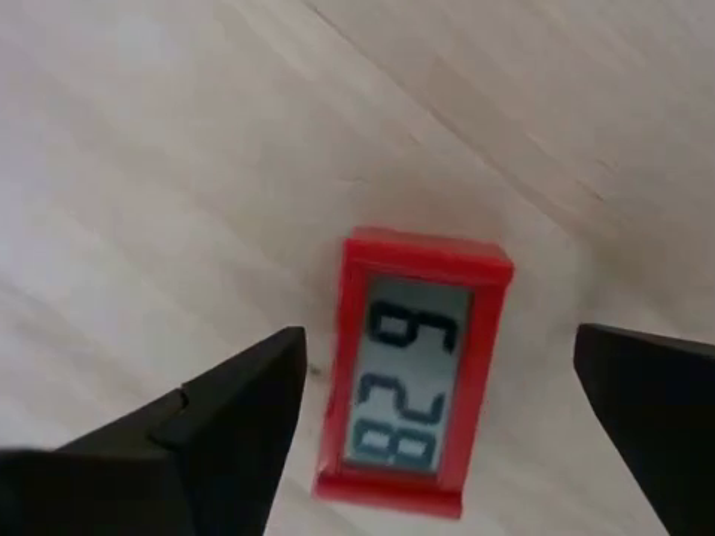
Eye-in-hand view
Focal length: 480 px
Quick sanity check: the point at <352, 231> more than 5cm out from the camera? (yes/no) Yes.
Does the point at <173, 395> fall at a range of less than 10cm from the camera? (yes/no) Yes.
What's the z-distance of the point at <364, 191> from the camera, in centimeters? 10.8cm.
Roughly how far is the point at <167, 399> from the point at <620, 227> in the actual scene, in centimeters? 9.5cm.
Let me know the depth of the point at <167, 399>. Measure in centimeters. 7.4cm.
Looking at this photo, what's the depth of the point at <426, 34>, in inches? 3.8in.
